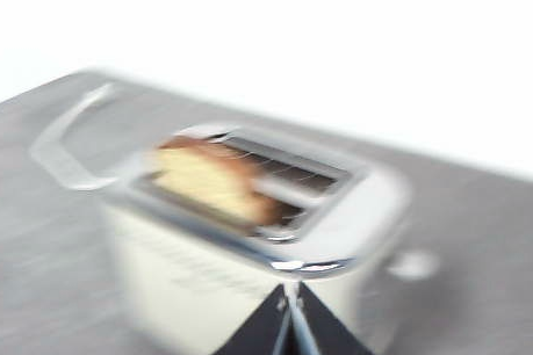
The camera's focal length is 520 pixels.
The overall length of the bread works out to 11.0 centimeters.
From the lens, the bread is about 40.0 centimeters away.
